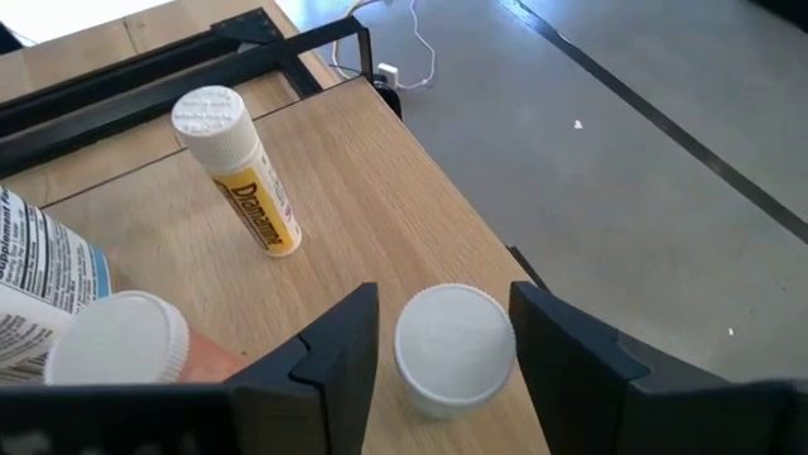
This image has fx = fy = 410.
To push the slim yellow-labelled tube off the nearer of the photo's left and right edges, which side of it do I poke, left or right?
right

With x increasing toward the image's left edge, which of the white-capped bottle at x=451, y=346 or the slim yellow-labelled tube has the smaller x?
the white-capped bottle

If objects in the photo were listed from top to bottom, which of the white-capped bottle at x=451, y=346 or the slim yellow-labelled tube would come later?
the white-capped bottle

